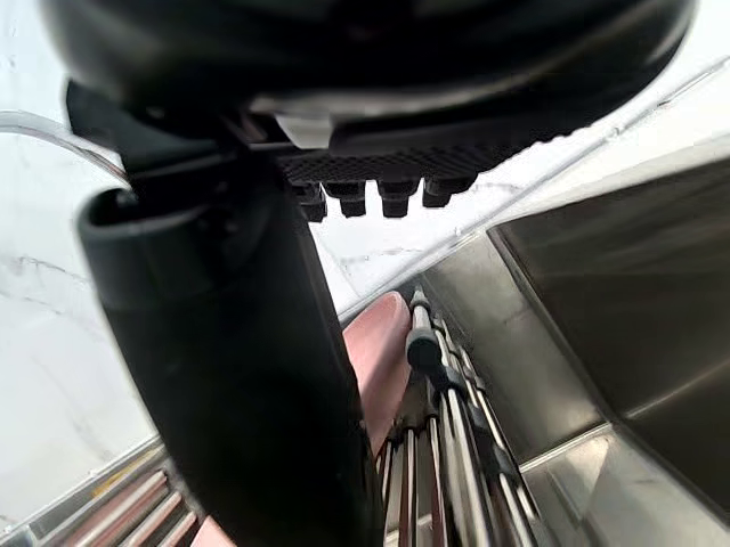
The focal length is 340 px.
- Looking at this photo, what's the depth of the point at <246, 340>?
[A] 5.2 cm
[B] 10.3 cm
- A
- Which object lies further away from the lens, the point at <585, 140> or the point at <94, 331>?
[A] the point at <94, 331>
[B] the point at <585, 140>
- A
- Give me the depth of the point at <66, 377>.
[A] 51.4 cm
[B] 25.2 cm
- A
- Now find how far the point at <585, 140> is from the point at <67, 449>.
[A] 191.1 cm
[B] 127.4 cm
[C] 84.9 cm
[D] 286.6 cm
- C
